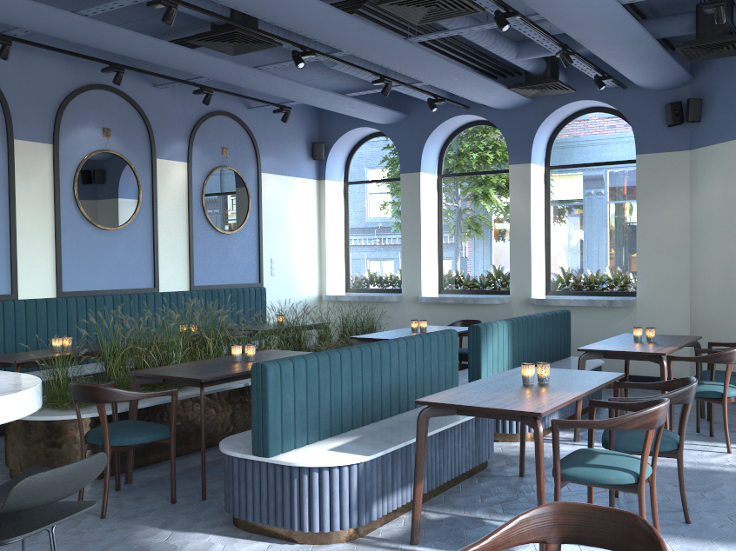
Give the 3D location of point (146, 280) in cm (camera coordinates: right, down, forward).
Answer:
(-249, 5, 878)

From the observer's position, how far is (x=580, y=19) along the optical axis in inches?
240

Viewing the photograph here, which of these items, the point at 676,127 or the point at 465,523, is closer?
the point at 465,523

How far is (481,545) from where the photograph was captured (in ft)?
6.74

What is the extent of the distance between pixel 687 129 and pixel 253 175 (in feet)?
17.7

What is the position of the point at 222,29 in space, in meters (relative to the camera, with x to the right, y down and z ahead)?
(-1.26, -2.13, 6.73)

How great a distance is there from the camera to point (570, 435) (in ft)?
20.9

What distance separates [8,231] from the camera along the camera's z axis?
24.3ft

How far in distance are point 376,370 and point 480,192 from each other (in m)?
6.09

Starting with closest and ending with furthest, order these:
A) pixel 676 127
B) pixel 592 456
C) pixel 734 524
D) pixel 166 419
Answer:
pixel 592 456 → pixel 734 524 → pixel 166 419 → pixel 676 127

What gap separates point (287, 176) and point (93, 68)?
3.26 m

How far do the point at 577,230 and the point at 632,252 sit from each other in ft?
2.46

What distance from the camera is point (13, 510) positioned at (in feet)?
6.49

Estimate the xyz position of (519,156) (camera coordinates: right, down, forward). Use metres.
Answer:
(1.92, -1.51, 9.69)

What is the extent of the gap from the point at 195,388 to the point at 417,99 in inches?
227

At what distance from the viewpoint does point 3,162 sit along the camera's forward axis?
7.38 metres

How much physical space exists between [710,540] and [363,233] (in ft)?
26.7

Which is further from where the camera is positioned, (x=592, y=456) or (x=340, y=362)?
(x=340, y=362)

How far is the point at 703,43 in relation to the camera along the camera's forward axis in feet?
22.4

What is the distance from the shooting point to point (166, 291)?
9.02m

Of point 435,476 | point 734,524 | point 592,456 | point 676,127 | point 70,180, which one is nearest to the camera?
point 592,456

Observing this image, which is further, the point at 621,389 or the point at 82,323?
the point at 82,323

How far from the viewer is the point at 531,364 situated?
4414mm
